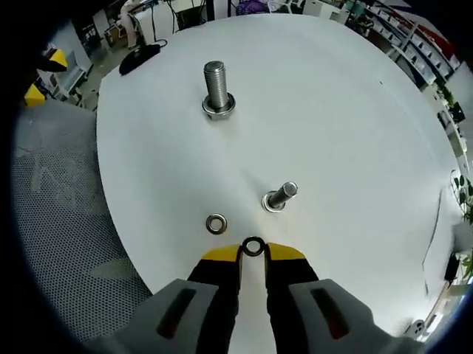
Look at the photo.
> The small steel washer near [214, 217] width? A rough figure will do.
0.02 m
